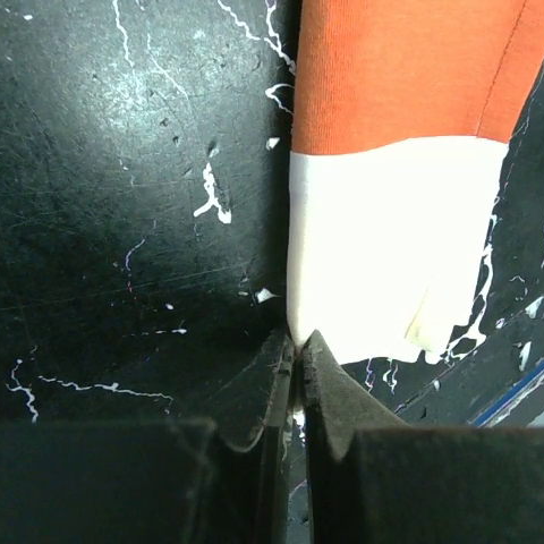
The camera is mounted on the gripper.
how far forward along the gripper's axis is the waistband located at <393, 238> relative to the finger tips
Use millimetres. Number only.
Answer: 20
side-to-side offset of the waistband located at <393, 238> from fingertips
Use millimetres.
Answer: right: 29
